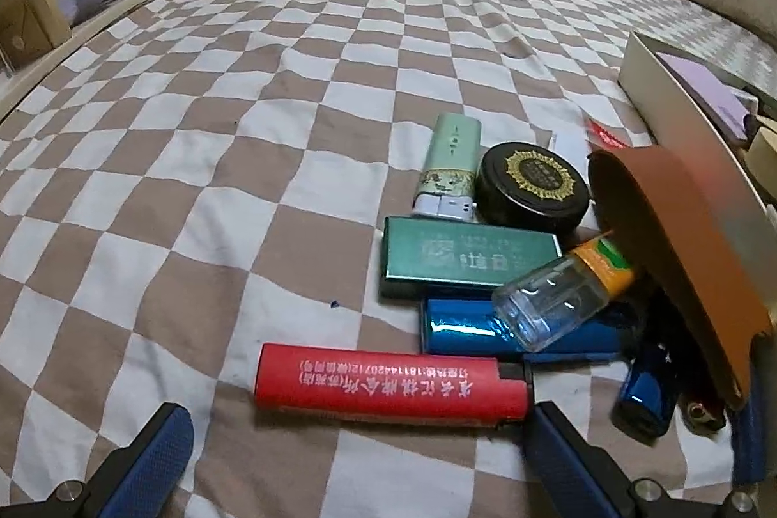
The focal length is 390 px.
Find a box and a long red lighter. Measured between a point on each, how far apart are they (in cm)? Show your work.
Box: at (427, 256), depth ~ 12.7 cm
Long red lighter: at (359, 385), depth ~ 10.1 cm
Difference in the image plane ~ 4.3 cm
Depth difference = 12.7 - 10.1 = 2.6 cm
Total distance = sqrt(difference in the image plane**2 + depth difference**2) = sqrt(4.3**2 + 2.6**2) = 5.0 cm
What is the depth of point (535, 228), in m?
0.135
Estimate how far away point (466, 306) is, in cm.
11.7
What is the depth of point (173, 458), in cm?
9.1
